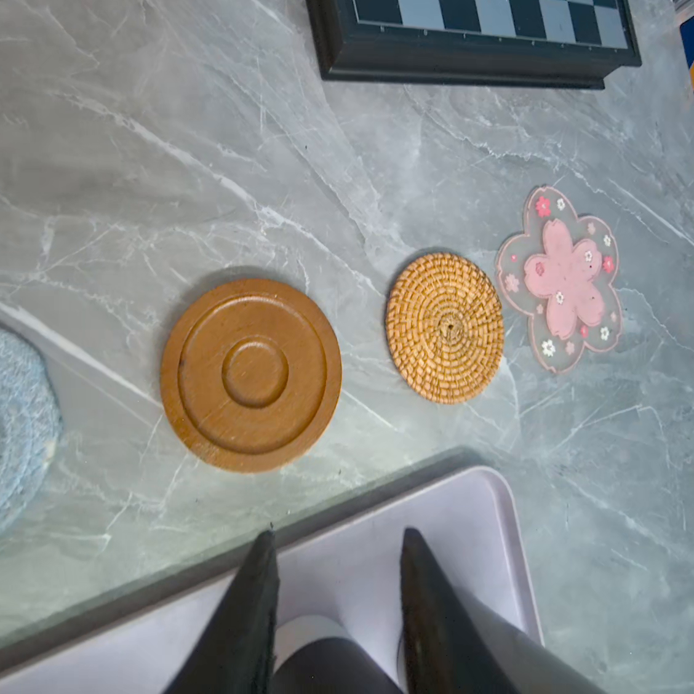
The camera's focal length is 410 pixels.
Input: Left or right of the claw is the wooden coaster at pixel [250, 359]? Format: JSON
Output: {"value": "left"}
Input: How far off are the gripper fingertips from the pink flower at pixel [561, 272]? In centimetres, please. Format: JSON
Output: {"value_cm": 35.4}
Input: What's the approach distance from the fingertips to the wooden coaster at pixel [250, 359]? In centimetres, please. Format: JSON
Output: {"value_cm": 15.6}
